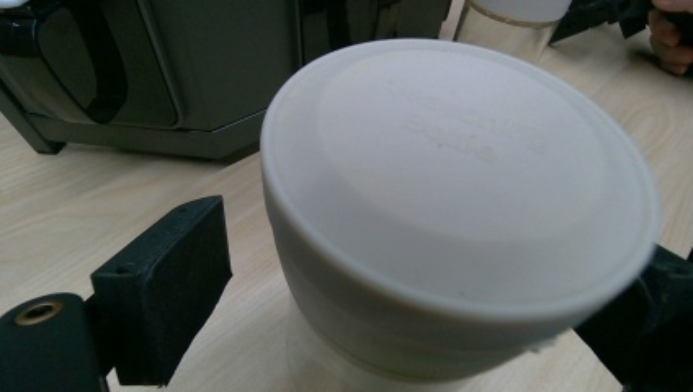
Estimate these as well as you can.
[request] How far do you reckon the surface at (80, 275) is from the surface at (267, 317) in cm? Round it. Spell it out.
[reply] Nine centimetres.
[request] Camera-to-surface at (80, 275) range in cm? Round it. Spell it out.
[reply] Sixteen centimetres.
[request] Depth estimate for the surface at (38, 180), please. Answer in cm. Round it. Spell it out.
[reply] Nineteen centimetres.
[request] How much distance separates the camera from the surface at (116, 138) in cm? Round it. Spell it out.
[reply] Twenty centimetres.
[request] Need the closer of the surface at (267, 317) and the surface at (652, 98) to the camera.
[reply] The surface at (267, 317).
[request] How far off is the surface at (44, 244) from whoever took this picture in cm? Round it. Spell it out.
[reply] Seventeen centimetres.
